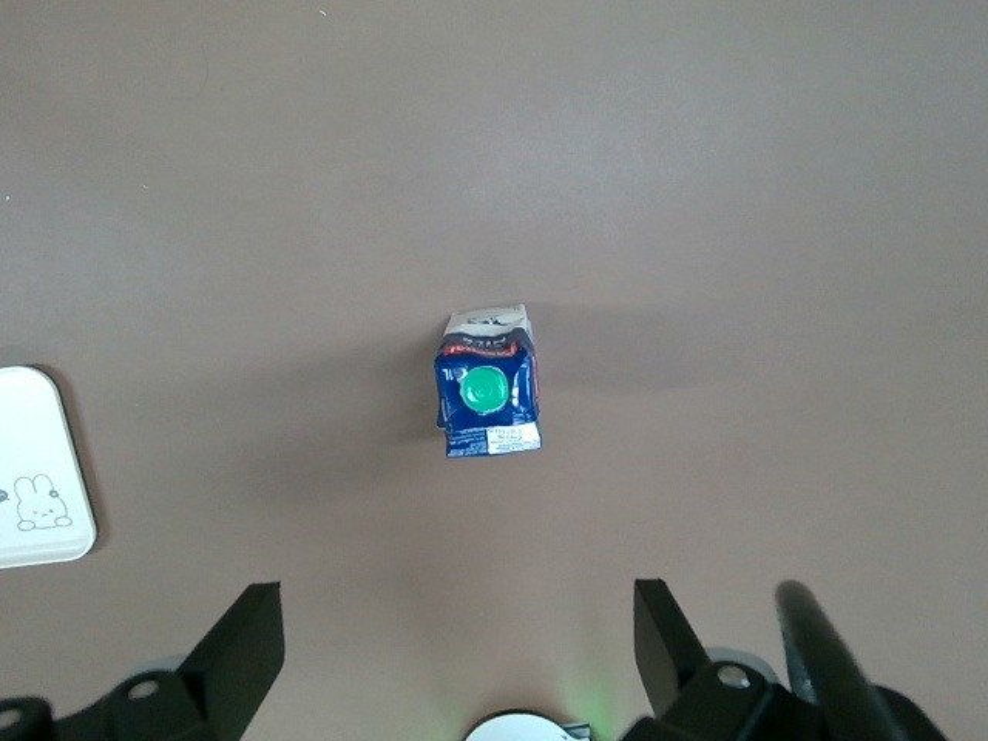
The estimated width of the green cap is 33 mm.
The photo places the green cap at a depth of 414 mm.
